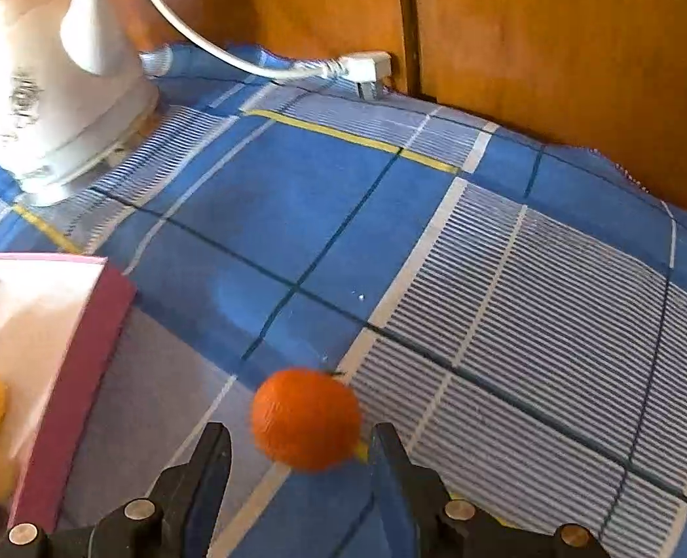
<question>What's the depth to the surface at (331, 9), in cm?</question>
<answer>26.1</answer>
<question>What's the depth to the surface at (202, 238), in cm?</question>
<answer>21.0</answer>
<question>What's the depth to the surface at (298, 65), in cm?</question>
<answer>31.7</answer>
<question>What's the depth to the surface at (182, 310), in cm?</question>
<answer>18.6</answer>
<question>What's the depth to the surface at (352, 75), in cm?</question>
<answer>26.7</answer>
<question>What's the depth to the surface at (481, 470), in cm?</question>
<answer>13.8</answer>
